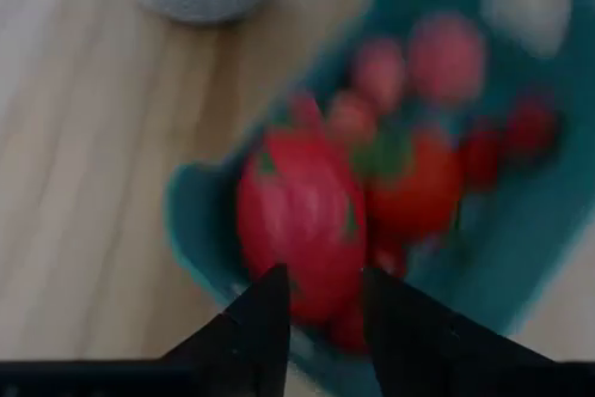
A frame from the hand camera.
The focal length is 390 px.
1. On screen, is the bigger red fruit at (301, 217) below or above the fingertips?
above
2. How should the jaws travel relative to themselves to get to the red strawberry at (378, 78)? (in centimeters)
2.6 right / 5.6 up / 7.4 forward
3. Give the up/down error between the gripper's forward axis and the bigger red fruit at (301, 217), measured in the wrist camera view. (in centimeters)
1.5 up
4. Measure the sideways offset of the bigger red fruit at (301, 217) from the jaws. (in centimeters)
0.6 left
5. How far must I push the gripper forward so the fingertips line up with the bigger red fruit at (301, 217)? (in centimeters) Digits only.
1.7
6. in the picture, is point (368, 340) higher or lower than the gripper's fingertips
lower
